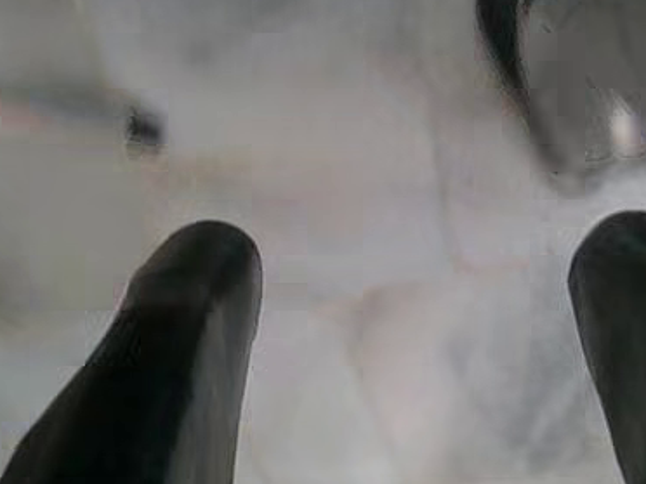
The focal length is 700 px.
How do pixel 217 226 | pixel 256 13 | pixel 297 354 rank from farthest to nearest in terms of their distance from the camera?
pixel 297 354, pixel 256 13, pixel 217 226

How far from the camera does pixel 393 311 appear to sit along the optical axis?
0.61 m

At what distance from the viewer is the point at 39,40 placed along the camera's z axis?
55.3cm

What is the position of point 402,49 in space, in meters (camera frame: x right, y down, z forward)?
(0.061, -0.148, 0.532)

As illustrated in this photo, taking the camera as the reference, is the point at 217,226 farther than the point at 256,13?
No

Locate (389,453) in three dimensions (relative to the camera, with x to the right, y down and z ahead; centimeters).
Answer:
(6.6, 20.6, 67.9)

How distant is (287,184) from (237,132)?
5.9 cm

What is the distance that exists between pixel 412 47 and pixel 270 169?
0.15 metres

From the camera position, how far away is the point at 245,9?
1.748 feet

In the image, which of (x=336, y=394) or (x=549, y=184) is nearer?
(x=549, y=184)

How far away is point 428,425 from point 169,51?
40.8 cm

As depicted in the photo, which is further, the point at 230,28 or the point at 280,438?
the point at 280,438

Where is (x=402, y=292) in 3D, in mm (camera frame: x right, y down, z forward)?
(69, 44, 606)

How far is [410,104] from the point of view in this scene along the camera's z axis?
547 mm

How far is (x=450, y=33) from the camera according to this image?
20.62 inches

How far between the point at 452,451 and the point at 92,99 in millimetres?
461

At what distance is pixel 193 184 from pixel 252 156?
0.183 ft

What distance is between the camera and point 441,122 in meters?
0.55

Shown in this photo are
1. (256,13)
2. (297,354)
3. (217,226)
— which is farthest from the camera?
(297,354)

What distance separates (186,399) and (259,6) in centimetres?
50.4

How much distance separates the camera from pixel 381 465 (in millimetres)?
688

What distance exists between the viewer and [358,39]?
0.53 metres

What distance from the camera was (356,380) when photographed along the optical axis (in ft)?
2.12
